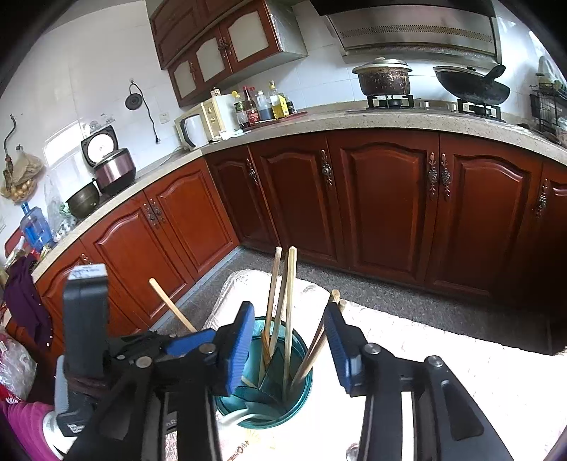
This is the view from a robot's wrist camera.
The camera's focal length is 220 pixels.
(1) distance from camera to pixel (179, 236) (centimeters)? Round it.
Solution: 116 centimeters
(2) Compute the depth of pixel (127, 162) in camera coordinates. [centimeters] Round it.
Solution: 88 centimeters
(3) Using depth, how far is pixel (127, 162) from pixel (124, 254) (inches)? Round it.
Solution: 20 inches
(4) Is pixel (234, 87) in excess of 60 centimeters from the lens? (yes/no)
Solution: Yes
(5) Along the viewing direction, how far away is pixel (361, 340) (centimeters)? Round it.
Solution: 9 centimeters
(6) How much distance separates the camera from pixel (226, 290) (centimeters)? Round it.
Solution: 47 centimeters
